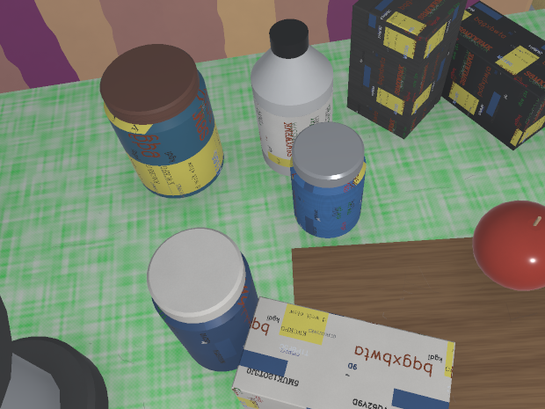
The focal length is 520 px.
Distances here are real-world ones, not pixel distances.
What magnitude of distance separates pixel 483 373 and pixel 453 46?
281 mm

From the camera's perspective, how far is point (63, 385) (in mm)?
377

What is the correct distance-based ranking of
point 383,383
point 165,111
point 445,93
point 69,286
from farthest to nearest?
point 445,93, point 69,286, point 165,111, point 383,383

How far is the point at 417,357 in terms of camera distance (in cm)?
32.9

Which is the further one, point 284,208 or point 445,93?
point 445,93

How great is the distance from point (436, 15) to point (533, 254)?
0.201m

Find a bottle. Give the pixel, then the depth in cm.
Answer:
(289, 91), 41.0 cm

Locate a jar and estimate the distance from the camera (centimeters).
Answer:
(204,295), 30.9 centimeters

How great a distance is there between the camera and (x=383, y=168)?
0.495 metres

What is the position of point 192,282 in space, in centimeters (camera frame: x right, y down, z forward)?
(-4.8, 4.7, 31.3)

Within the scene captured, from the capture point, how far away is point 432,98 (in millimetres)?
506

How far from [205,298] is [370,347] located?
113mm

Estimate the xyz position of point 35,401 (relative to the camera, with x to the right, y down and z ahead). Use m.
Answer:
(-0.153, 0.127, 0.336)

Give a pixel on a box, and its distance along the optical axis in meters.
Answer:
(339,365), 0.331 meters

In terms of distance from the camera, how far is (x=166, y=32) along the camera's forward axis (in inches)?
25.47

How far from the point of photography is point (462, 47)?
47.2 cm

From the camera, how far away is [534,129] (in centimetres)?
48.7

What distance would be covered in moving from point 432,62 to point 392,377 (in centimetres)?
27.1

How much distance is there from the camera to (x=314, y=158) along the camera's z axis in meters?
0.390
